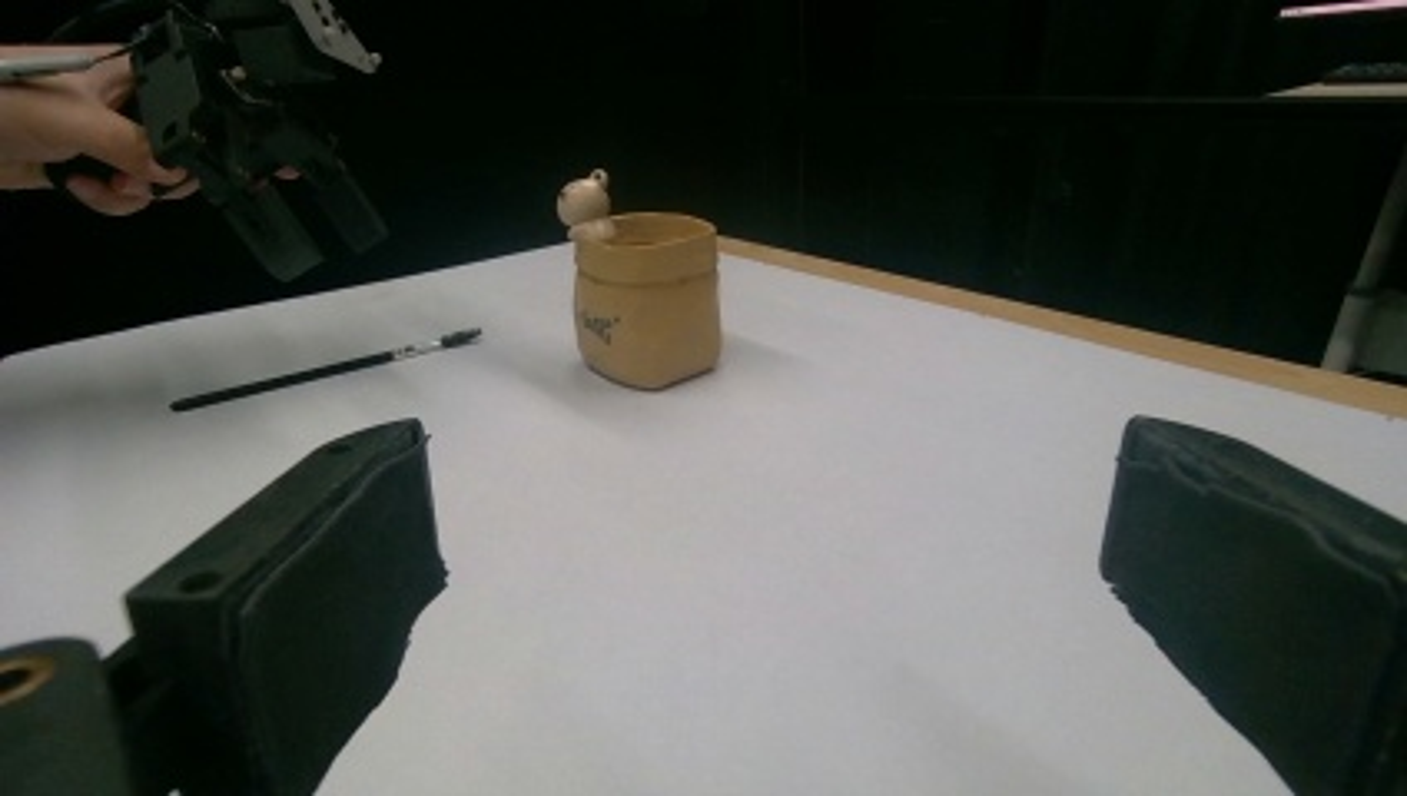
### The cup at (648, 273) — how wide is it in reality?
75 mm.

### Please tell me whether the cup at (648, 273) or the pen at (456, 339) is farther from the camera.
The pen.

